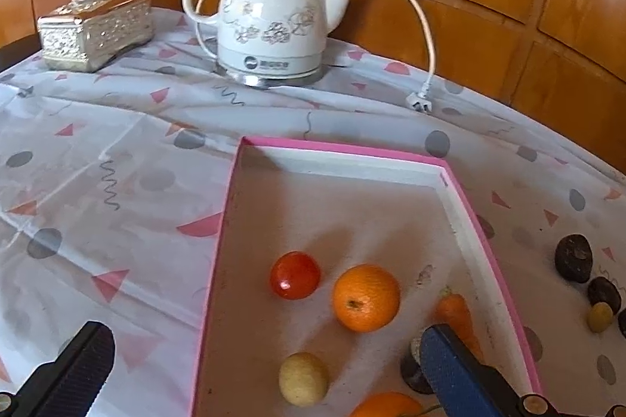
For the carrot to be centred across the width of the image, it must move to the left.
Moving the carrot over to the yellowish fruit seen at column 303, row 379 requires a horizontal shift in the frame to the left.
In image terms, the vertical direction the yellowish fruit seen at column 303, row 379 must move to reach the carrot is up.
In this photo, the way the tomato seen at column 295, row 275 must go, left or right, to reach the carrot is right.
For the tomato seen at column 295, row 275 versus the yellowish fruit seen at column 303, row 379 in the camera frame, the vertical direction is up.
